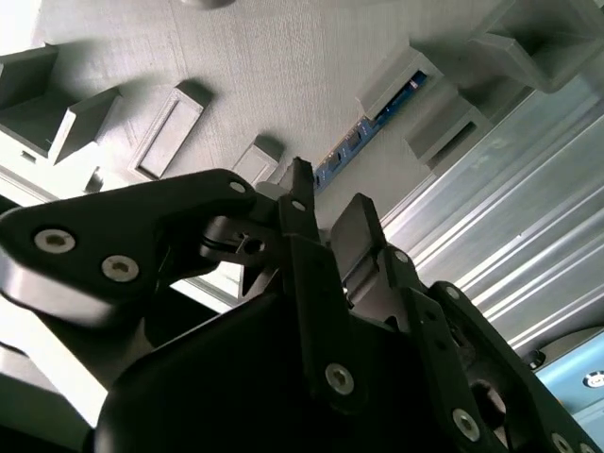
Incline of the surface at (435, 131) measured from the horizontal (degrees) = 89
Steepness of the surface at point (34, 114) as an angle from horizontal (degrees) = 83
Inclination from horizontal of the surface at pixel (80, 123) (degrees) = 87
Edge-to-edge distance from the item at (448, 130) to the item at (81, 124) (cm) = 15.4
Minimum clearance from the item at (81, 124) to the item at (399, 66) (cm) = 12.4
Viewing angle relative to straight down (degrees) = 33
